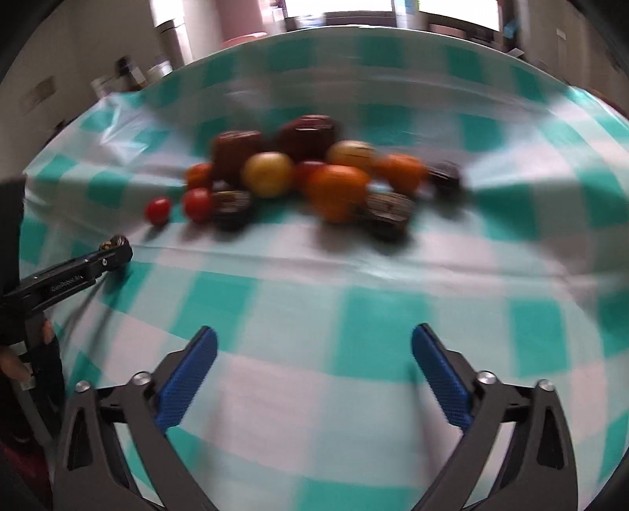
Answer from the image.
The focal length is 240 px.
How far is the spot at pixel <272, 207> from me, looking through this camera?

207 mm

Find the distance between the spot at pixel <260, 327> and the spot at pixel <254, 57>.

324 mm

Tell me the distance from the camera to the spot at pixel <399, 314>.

126 mm

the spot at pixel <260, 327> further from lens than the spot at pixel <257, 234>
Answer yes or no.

No

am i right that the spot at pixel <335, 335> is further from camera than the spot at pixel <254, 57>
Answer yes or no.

No

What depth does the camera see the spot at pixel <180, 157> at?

263 mm

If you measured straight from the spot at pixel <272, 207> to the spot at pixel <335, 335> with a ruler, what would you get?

129 mm

